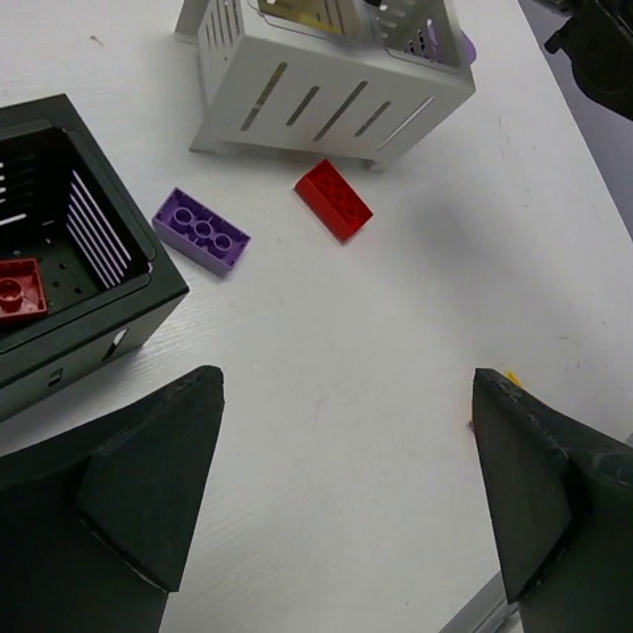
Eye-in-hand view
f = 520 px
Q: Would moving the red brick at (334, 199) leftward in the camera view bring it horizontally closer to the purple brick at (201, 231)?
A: yes
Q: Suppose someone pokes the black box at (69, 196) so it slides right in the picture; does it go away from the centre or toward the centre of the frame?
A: toward the centre
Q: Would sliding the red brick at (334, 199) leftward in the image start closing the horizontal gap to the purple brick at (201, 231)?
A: yes
